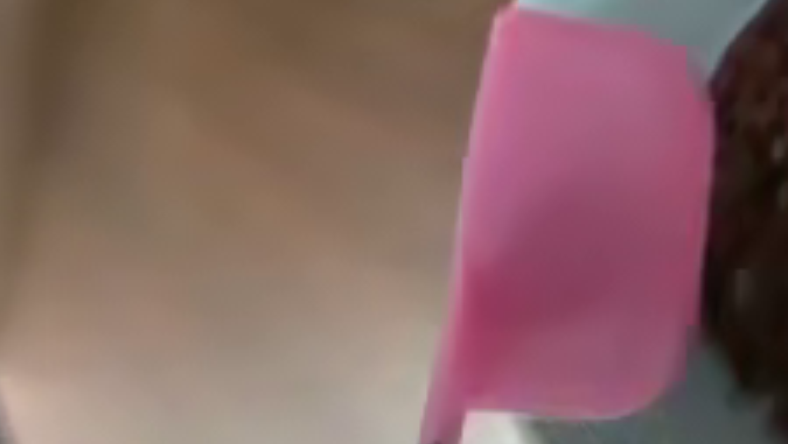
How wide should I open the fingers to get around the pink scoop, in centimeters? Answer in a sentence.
I'd say 2.5 cm.
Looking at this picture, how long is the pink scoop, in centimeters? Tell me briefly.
About 4.0 cm.
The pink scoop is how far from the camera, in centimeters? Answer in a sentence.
It's 11.1 cm away.
